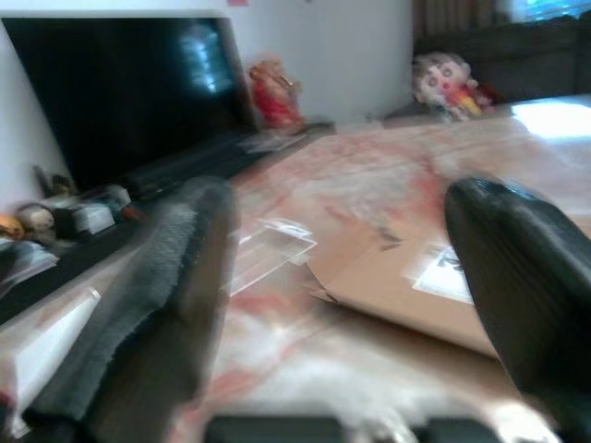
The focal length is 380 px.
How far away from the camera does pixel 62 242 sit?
0.906 metres

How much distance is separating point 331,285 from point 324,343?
0.217ft

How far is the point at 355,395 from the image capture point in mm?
246

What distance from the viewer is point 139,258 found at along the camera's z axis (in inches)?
2.47

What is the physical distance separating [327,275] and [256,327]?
8.5 cm

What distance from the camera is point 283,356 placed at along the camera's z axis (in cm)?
28.9

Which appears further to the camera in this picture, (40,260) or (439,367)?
(40,260)

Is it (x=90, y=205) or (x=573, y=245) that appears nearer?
(x=573, y=245)

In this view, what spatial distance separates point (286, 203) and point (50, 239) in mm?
689

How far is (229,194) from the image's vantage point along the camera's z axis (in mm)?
95

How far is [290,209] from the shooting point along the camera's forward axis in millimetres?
558

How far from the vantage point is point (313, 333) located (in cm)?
30.4

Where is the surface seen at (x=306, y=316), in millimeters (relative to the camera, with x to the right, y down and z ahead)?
(8, 84, 324)

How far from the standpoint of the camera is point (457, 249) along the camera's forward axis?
0.094 metres

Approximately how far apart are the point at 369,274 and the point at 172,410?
11.48 inches

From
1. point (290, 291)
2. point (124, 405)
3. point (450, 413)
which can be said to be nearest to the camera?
point (124, 405)

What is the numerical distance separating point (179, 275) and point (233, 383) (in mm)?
243

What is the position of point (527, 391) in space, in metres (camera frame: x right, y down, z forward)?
(0.045, 0.034, 0.073)

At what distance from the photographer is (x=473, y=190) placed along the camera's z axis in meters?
0.084

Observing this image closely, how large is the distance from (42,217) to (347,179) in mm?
787

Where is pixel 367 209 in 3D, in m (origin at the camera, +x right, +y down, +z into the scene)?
(0.093, -0.013, 0.500)

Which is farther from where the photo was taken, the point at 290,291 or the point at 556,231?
the point at 290,291

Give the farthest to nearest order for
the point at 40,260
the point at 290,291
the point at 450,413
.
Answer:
1. the point at 40,260
2. the point at 290,291
3. the point at 450,413
